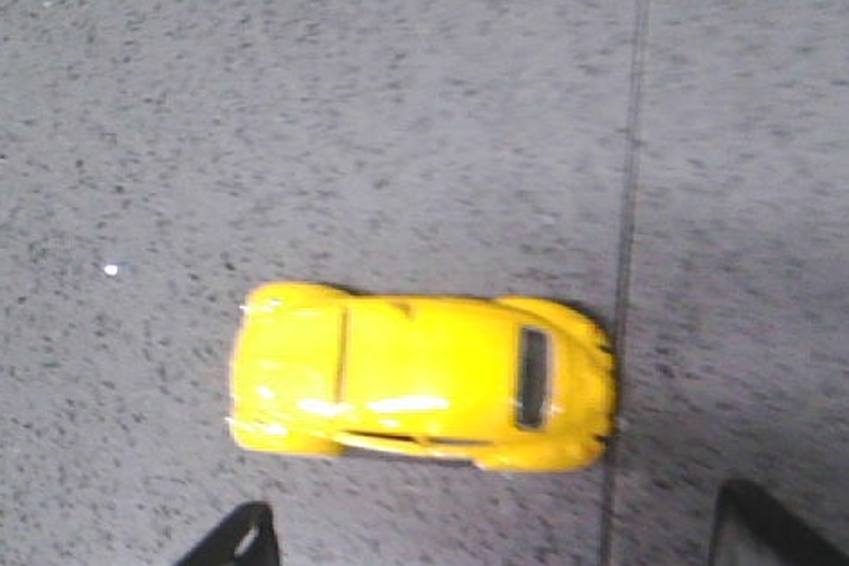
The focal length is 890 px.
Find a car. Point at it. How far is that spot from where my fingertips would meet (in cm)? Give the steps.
Where the fingertips would meet: pixel (511, 559), depth ≈ 11.7 cm
Car: pixel (500, 383), depth ≈ 22.1 cm
Ahead = object depth - fingertip depth = 22.1 - 11.7 = 10.4 cm
Right of the fingertips ≈ 0.0 cm
Down from the fingertips ≈ -1.5 cm
Straight-line distance = √(ahead² + right² + down²) = √(10.4² + 0.0² + (-1.5)²) = 10.5 cm
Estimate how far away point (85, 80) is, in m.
0.288
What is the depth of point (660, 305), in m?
0.257
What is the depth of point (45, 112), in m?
0.286
